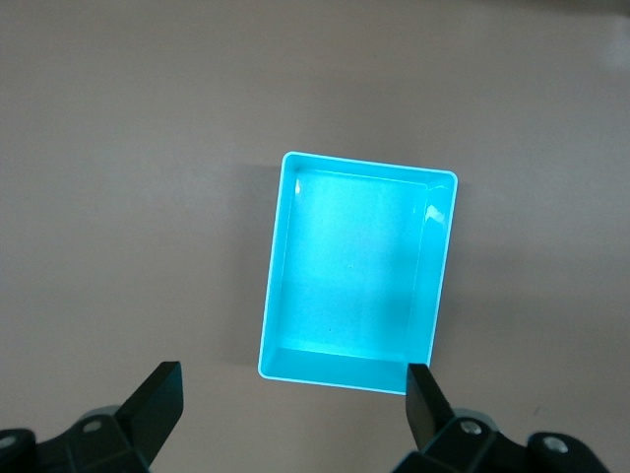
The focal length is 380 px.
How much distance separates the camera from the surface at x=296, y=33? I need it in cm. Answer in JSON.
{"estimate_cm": 60.6}
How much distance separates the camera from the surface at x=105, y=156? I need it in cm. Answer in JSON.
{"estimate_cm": 61.9}
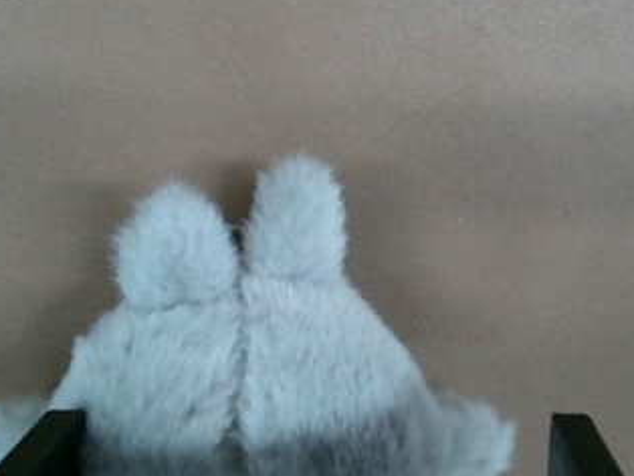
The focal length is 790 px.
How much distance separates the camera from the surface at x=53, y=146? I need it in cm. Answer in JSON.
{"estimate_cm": 18.1}
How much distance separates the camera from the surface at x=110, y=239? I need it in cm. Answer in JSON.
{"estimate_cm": 18.7}
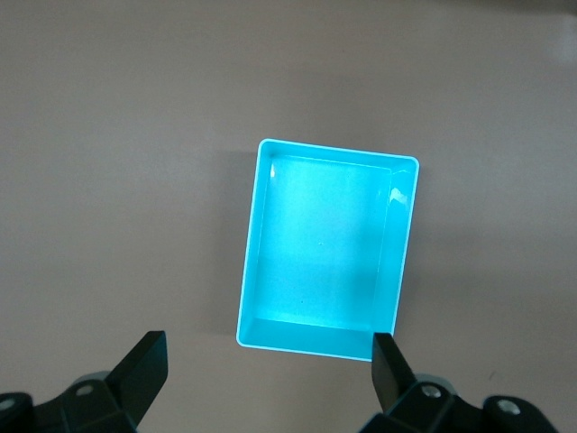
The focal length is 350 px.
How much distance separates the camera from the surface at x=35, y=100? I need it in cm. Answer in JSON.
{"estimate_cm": 61.4}
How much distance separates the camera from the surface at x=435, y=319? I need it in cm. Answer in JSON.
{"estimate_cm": 64.2}
